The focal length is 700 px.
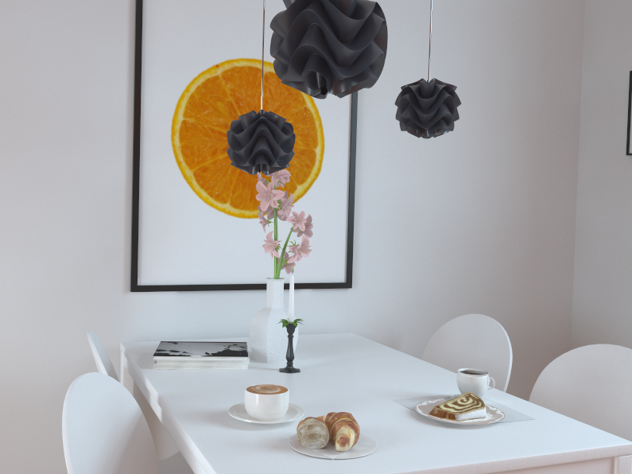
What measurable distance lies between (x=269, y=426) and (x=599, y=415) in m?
0.99

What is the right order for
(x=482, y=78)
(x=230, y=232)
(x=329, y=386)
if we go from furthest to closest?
(x=482, y=78) → (x=230, y=232) → (x=329, y=386)

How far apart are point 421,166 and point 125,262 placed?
1164mm

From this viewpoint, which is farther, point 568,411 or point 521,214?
point 521,214

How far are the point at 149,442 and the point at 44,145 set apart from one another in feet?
3.44

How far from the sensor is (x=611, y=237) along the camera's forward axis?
2.83 metres

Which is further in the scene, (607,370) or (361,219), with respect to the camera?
(361,219)

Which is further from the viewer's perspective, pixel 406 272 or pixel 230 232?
pixel 406 272

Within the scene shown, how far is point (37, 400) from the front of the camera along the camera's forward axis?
2193 millimetres

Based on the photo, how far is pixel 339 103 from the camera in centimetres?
255

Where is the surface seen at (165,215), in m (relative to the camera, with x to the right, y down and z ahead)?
(-0.50, -0.07, 2.32)

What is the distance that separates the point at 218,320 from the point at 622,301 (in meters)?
1.57

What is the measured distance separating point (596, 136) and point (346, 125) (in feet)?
3.58

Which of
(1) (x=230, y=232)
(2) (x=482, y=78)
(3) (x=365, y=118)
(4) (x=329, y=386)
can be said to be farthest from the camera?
(2) (x=482, y=78)

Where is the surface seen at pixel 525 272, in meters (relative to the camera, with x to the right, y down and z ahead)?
(0.86, 0.14, 2.92)

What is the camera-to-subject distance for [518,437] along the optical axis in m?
1.43

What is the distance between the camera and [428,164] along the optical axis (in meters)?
2.71

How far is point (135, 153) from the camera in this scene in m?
2.26

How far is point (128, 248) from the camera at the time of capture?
2.28m

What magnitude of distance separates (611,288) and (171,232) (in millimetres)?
1738

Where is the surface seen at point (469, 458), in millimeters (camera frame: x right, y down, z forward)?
(279, 403, 1293)

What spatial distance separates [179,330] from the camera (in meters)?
2.36

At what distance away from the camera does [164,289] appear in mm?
2321
